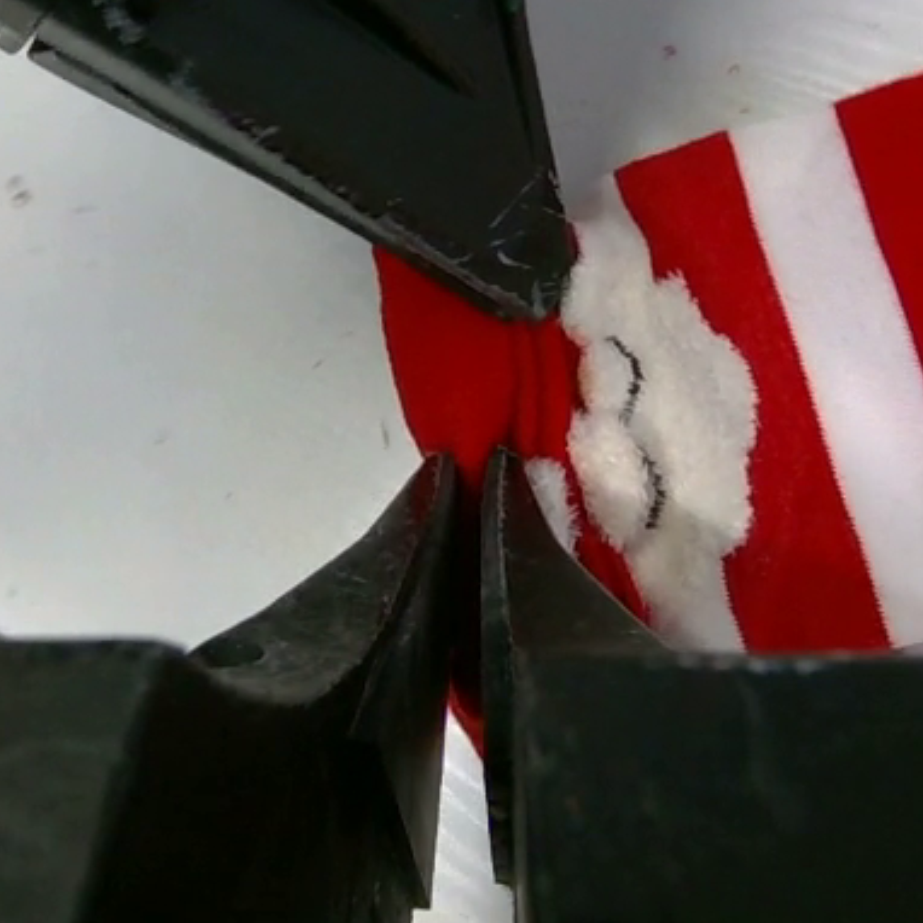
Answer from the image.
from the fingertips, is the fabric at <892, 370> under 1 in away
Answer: no
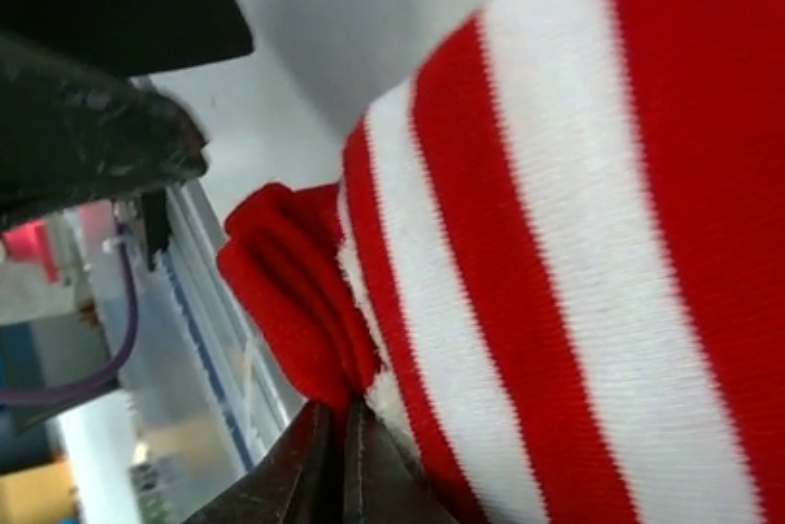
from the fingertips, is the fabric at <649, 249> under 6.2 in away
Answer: yes
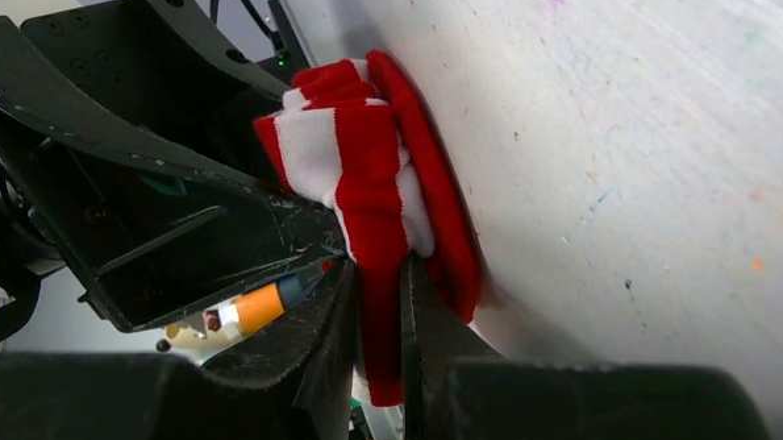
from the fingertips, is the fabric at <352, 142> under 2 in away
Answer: yes
